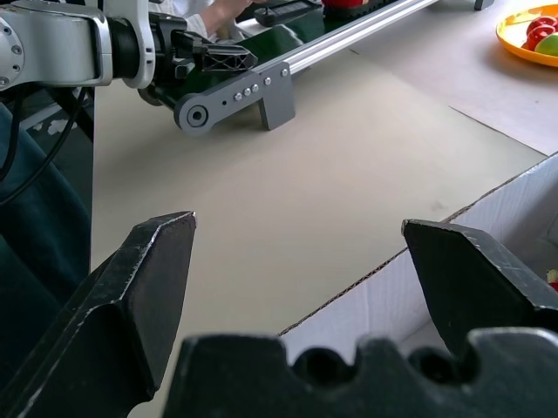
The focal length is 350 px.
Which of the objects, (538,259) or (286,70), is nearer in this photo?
(538,259)

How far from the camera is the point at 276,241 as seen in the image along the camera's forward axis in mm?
275

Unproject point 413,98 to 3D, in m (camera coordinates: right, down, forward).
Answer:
(0.160, -0.127, 0.396)

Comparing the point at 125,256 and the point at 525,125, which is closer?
the point at 125,256

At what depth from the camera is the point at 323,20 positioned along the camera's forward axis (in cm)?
45.5

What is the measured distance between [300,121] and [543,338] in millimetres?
368

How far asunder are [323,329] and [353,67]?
41.5cm

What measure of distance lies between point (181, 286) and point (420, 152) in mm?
295

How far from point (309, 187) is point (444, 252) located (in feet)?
0.769

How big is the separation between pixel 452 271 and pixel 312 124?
12.92 inches

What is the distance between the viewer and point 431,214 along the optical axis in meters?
0.269

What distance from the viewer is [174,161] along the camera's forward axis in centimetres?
38.3

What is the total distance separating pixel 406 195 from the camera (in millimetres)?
288

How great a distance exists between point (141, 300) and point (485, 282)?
66mm

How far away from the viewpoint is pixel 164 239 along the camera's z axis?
3.01 inches

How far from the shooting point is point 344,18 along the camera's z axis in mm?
453

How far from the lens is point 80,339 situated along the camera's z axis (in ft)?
0.179

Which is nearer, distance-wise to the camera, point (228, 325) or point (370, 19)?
point (228, 325)

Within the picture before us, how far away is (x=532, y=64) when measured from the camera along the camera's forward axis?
41.0cm

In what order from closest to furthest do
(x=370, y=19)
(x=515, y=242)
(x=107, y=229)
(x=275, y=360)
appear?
1. (x=275, y=360)
2. (x=515, y=242)
3. (x=107, y=229)
4. (x=370, y=19)

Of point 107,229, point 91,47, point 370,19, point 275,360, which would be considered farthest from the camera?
point 370,19

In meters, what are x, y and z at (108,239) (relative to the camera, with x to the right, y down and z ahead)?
(-0.154, 0.028, 0.315)

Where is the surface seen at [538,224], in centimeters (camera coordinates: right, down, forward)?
(17.1, 1.0, 22.1)
